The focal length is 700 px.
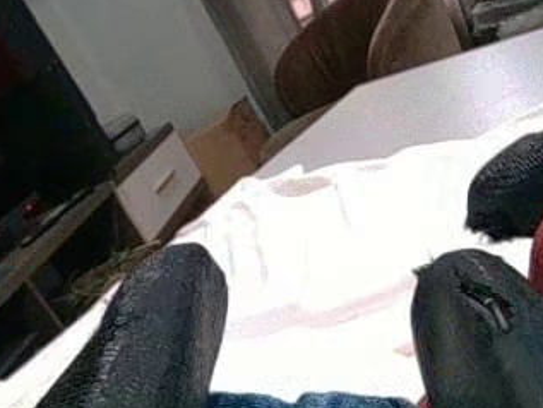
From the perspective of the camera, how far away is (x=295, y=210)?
0.70m

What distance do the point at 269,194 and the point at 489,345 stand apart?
0.70 metres

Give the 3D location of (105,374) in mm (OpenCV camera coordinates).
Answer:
(-16, 17, 67)

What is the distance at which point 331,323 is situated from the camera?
45.7cm

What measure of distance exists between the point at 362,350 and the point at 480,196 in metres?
0.24

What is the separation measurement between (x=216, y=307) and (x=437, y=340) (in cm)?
3.1

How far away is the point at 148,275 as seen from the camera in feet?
0.31

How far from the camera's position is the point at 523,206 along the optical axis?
0.15 metres

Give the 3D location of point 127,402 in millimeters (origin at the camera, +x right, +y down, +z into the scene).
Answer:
(-13, 19, 64)

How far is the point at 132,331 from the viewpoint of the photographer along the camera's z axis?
7.6cm

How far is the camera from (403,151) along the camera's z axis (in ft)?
2.23

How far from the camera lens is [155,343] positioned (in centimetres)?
7.4

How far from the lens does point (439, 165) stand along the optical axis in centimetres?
60.9

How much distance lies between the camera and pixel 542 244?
0.11 m

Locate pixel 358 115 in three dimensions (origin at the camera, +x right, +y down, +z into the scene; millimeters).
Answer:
(112, -112, 897)
